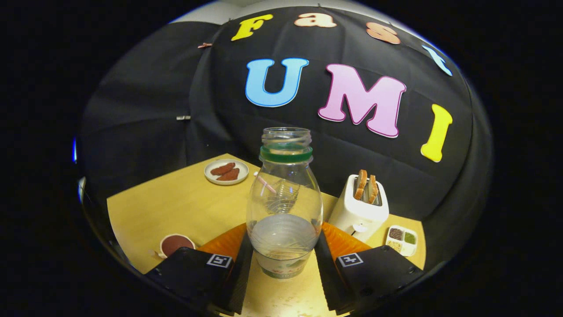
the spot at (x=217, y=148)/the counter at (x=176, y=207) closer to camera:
The counter at (x=176, y=207)
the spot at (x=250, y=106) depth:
26.7 inches
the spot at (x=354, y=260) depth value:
2.4 inches
